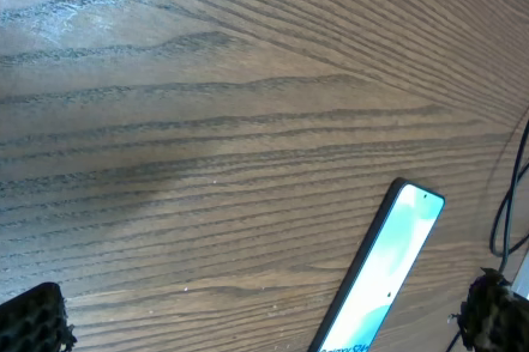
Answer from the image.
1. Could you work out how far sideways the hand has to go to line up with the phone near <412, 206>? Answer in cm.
Just about 11.3 centimeters to the right.
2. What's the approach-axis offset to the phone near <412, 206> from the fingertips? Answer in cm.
The phone near <412, 206>: 17.1 centimeters.
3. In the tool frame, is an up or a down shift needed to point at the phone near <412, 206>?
Shift down.
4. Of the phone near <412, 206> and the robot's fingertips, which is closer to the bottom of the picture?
The robot's fingertips are closer to the bottom edge than the phone near <412, 206>.
